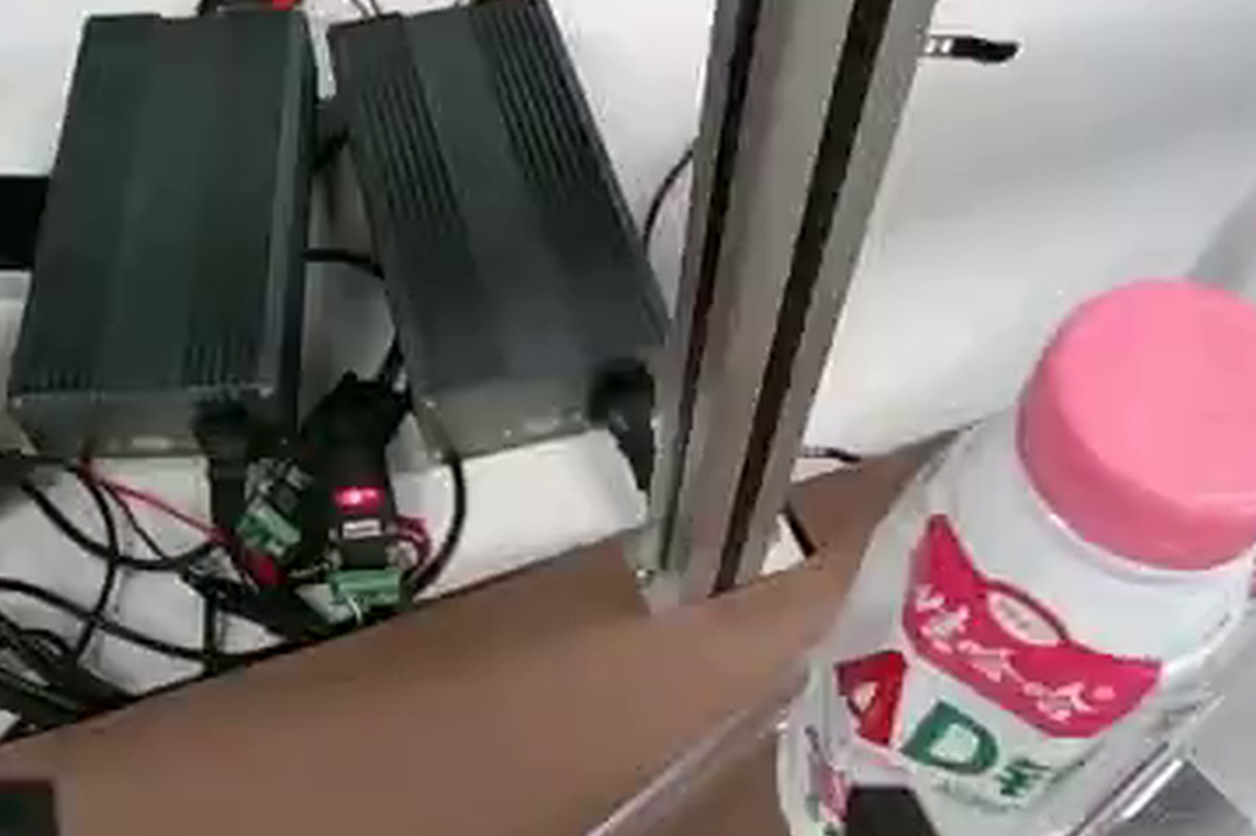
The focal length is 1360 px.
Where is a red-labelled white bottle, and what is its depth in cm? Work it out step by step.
Pixel: (1051, 582)
Endpoints: (923, 476), (1159, 701)
Size in the image = √((1159 − 923)² + (701 − 476)²) = 326 px
Actual size ≈ 5.2 cm
Distance = focal length × actual size ÷ size in the image = 1360 × 5.2 ÷ 326 = 21.7 cm
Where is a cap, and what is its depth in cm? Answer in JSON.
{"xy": [1173, 431], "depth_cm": 18.8}
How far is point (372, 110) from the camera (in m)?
0.689
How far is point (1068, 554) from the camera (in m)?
0.203
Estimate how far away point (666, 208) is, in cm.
71.4
